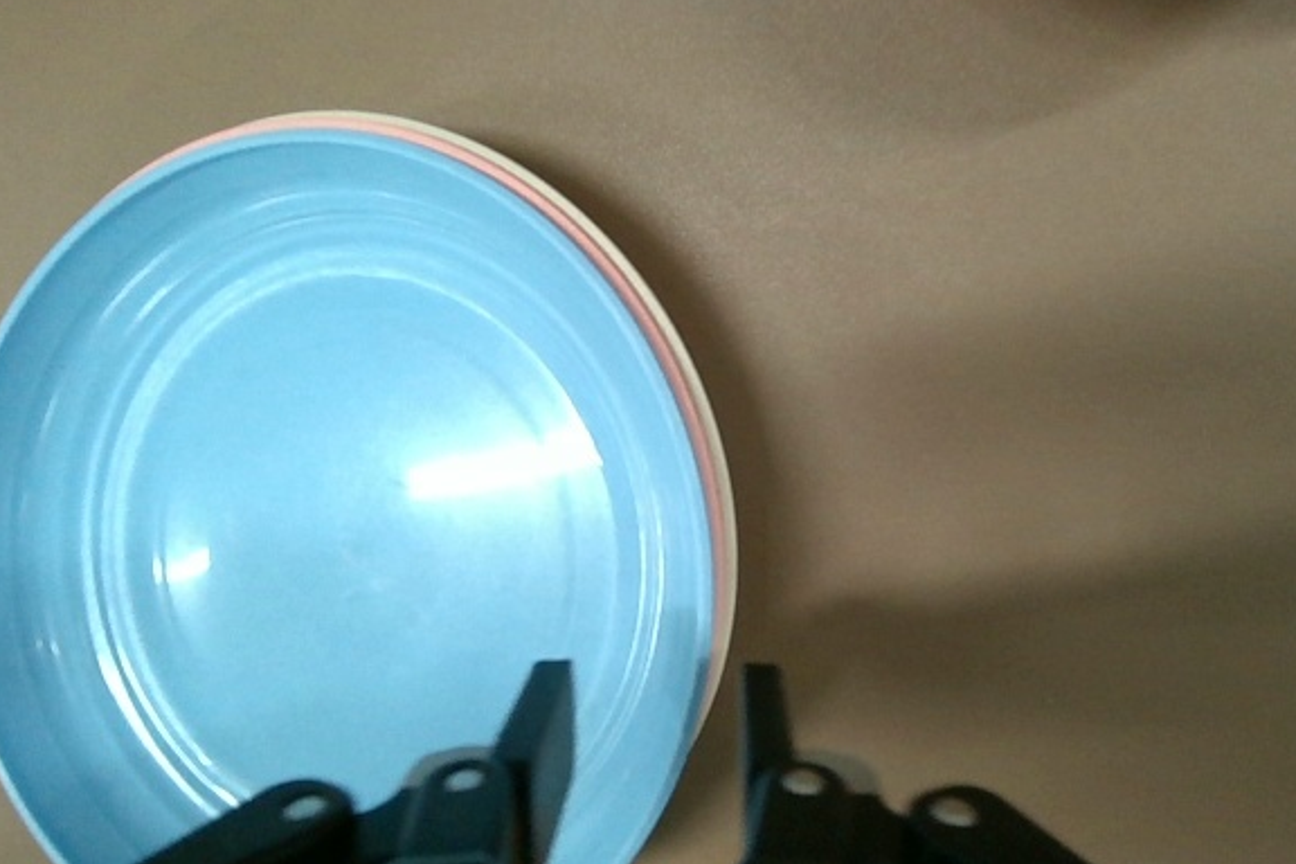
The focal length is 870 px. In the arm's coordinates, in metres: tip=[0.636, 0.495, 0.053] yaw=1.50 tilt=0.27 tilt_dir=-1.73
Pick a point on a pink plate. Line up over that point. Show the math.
Pink plate: pixel (718, 532)
Going straight down, the gripper lands at: (695, 667)
Offset right in the image ~ 0.004 m
Offset up in the image ~ 0.028 m
Image right, in the arm's axes = (cos(yaw), sin(yaw)) = (cos(1.50), sin(1.50)) = (0.071, 0.997)
Image up, in the arm's axes = (-sin(yaw), cos(yaw)) = (-0.997, 0.071)
Move = offset right * image right + offset up * image up = 0.004 * (0.071, 0.997) + 0.028 * (-0.997, 0.071) = (-0.028, 0.006) m
Target = tip + move = (0.636, 0.495) + (-0.028, 0.006) = (0.608, 0.501) m
Distance to move = sqrt((-0.028)**2 + 0.006**2) = 0.029 m
Lined up to begin with (within 0.02 m)? 0.029 >= 0.02, so no
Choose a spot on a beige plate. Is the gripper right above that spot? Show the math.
Beige plate: pixel (696, 394)
Going straight down, the gripper lands at: (695, 667)
Offset right in the image ~ 0.000 m
Offset up in the image ~ 0.058 m
Image right, in the arm's axes = (cos(yaw), sin(yaw)) = (cos(1.50), sin(1.50)) = (0.071, 0.997)
Image up, in the arm's axes = (-sin(yaw), cos(yaw)) = (-0.997, 0.071)
Move = offset right * image right + offset up * image up = 0.000 * (0.071, 0.997) + 0.058 * (-0.997, 0.071) = (-0.058, 0.004) m
Target = tip + move = (0.636, 0.495) + (-0.058, 0.004) = (0.578, 0.499) m
Distance to move = sqrt((-0.058)**2 + 0.004**2) = 0.058 m
Lined up (within 0.02 m)? 0.058 >= 0.02, so no
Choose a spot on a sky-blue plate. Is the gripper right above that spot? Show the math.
Sky-blue plate: pixel (329, 509)
Going straight down, the gripper lands at: (695, 667)
Offset right in the image ~ -0.108 m
Offset up in the image ~ 0.025 m
Image right, in the arm's axes = (cos(yaw), sin(yaw)) = (cos(1.50), sin(1.50)) = (0.071, 0.997)
Image up, in the arm's axes = (-sin(yaw), cos(yaw)) = (-0.997, 0.071)
Move = offset right * image right + offset up * image up = -0.108 * (0.071, 0.997) + 0.025 * (-0.997, 0.071) = (-0.033, -0.106) m
Target = tip + move = (0.636, 0.495) + (-0.033, -0.106) = (0.603, 0.389) m
Distance to move = sqrt((-0.033)**2 + (-0.106)**2) = 0.111 m
Lined up (within 0.02 m)? 0.111 >= 0.02, so no
